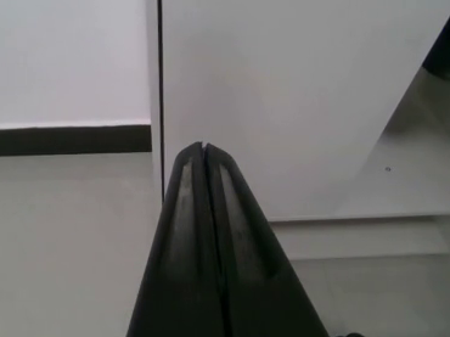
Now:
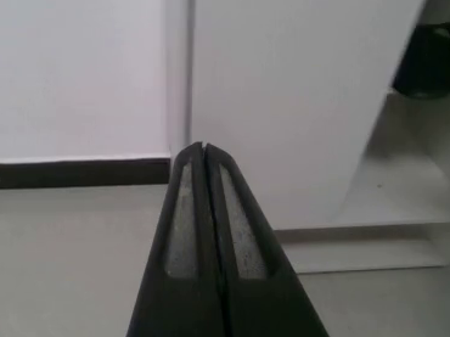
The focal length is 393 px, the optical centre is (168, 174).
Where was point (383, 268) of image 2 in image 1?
[383, 256]
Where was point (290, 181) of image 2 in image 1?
[286, 175]
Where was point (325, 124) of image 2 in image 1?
[333, 114]
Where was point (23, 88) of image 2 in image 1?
out of view
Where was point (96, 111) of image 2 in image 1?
[66, 73]
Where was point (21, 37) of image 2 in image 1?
out of view
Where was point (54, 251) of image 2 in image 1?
[23, 231]
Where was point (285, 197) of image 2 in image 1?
[279, 191]
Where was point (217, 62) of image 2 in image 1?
[197, 39]
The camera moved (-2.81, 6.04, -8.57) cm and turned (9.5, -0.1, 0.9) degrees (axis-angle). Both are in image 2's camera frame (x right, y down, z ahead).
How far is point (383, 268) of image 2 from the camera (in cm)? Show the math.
Same point in image 1: (383, 256)
Lens distortion: small
Corrected for the turn = (383, 256) rotated by (-9.5, 0.1, -0.9) degrees = (396, 324)
Shift in y = 324 - 268 = 56 px
Pixels from centre = 324 - 174 = 150 px
Depth = (focal length * move down - pixels from centre * move ahead) / shift = (393 * 6.04 - 150 * (-8.57)) / 56 = (2373.72 - (-1285.5)) / 56 = 3659.22 / 56 = 65.3 cm
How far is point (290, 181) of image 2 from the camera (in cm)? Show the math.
Same point in image 1: (286, 175)
Lens distortion: small
Corrected for the turn = (286, 175) rotated by (-9.5, 0.1, -0.9) degrees = (289, 239)
Shift in y = 239 - 181 = 58 px
Pixels from centre = 239 - 174 = 65 px
Depth = (focal length * move down - pixels from centre * move ahead) / shift = (393 * 6.04 - 65 * (-8.57)) / 58 = (2373.72 - (-557.05)) / 58 = 2930.77 / 58 = 50.5 cm
